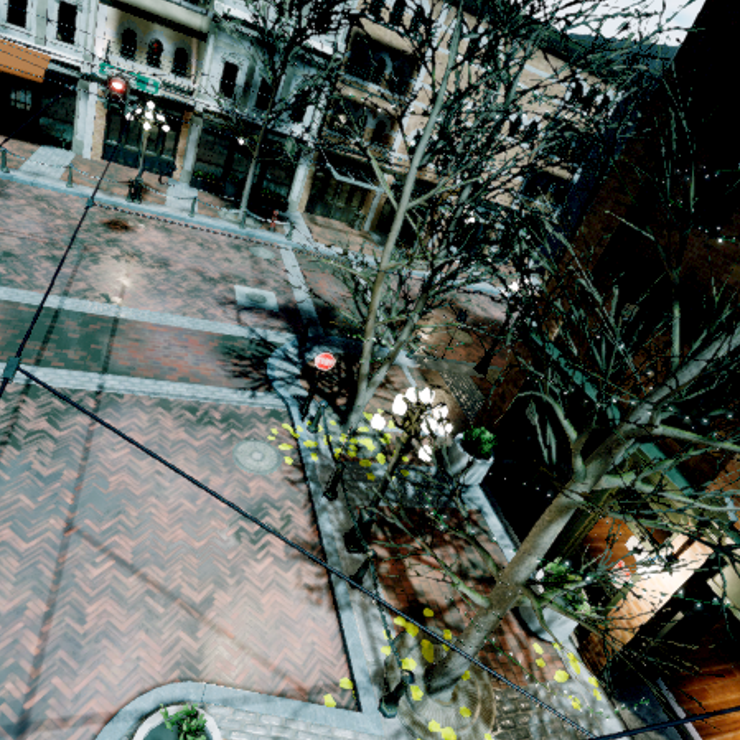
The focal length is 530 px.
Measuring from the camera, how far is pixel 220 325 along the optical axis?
15.2m

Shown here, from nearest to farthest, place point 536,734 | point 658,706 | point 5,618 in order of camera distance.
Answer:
1. point 5,618
2. point 536,734
3. point 658,706

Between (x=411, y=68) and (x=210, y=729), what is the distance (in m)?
25.6

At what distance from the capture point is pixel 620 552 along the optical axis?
12653 millimetres

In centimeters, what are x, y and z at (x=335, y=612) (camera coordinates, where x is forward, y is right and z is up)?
(904, -57, -401)

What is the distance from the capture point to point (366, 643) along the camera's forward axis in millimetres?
8608

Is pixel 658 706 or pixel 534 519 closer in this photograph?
pixel 658 706

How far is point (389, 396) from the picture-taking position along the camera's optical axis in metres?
14.9

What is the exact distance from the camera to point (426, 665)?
8653 mm

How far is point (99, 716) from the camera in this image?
678cm

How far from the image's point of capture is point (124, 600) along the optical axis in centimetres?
801

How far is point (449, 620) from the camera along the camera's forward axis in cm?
953

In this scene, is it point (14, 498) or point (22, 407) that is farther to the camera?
point (22, 407)

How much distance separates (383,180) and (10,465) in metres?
8.12

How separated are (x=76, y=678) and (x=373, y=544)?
5.09 metres

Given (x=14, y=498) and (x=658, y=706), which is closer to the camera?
(x=14, y=498)

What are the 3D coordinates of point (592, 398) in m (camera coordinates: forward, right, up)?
(9.87, 4.17, -0.50)

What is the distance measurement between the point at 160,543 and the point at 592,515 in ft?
25.4

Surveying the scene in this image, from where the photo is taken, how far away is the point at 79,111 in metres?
21.5

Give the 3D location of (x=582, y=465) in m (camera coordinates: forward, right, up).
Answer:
(5.95, 2.39, -1.06)

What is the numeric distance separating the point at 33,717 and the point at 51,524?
282 centimetres

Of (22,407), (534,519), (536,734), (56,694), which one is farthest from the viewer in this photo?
(534,519)

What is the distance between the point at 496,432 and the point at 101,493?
8472mm
